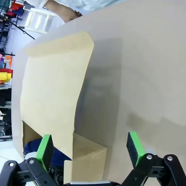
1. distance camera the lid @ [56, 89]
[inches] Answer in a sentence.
The lid @ [56, 89] lies at roughly 9.4in from the camera.
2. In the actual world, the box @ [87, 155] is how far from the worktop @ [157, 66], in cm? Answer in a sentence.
The vector from the box @ [87, 155] to the worktop @ [157, 66] has a length of 18.0cm.
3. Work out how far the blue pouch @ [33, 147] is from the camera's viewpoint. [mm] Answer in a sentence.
In camera coordinates, the blue pouch @ [33, 147] has a depth of 337mm.
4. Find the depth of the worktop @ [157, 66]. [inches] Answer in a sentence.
Measured from the camera, the worktop @ [157, 66] is 7.6in away.
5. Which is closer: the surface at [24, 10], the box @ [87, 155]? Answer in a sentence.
Of the surface at [24, 10] and the box @ [87, 155], nearest the camera position is the box @ [87, 155].
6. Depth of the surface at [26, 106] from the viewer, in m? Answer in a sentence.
The camera sees the surface at [26, 106] at a depth of 0.328m.
